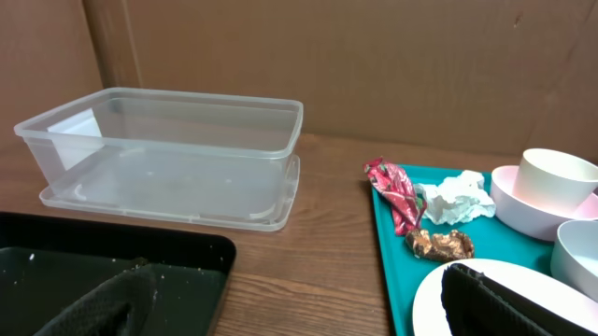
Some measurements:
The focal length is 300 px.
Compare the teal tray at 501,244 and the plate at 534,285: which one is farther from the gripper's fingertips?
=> The teal tray.
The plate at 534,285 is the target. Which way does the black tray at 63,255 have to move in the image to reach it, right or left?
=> Right.
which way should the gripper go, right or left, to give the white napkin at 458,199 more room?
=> Left.
